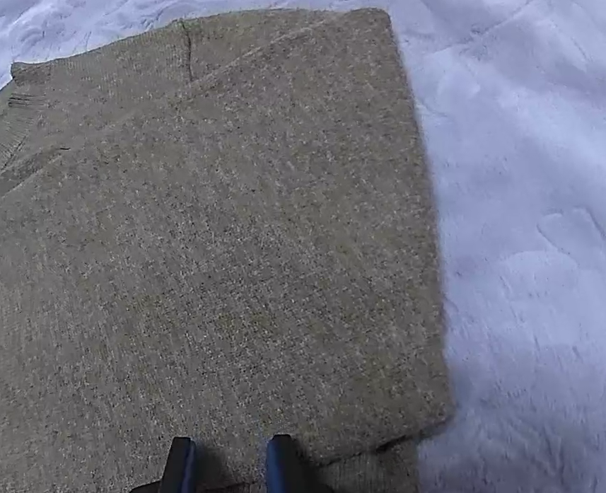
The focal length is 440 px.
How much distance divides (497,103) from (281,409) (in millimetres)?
130

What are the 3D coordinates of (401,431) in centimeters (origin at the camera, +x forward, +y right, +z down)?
(10.4, 2.7, 4.6)

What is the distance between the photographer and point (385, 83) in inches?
5.81

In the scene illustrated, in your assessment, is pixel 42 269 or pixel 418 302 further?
pixel 42 269

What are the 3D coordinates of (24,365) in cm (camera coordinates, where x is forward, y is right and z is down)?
(12.8, -9.9, 3.9)

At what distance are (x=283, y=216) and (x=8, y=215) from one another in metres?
0.127

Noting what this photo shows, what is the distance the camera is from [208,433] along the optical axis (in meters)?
0.110

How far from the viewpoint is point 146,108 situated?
0.538ft

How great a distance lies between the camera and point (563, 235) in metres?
0.122

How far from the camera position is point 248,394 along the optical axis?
0.370 ft

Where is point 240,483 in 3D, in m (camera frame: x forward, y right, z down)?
(0.105, -0.016, 0.064)

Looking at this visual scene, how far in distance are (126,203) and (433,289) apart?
0.351 ft

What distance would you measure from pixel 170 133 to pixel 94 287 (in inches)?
2.51

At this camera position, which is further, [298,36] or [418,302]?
[298,36]

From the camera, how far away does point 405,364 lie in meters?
0.110

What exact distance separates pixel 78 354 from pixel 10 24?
308 mm

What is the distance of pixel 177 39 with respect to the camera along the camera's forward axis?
18.2 cm

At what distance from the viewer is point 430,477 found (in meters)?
0.099

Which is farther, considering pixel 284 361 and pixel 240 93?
pixel 240 93

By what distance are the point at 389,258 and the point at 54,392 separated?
0.381 feet

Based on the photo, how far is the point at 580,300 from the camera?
0.113 m

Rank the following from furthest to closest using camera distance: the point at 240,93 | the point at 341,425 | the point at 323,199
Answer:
1. the point at 240,93
2. the point at 323,199
3. the point at 341,425

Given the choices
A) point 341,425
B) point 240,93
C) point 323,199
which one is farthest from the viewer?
point 240,93
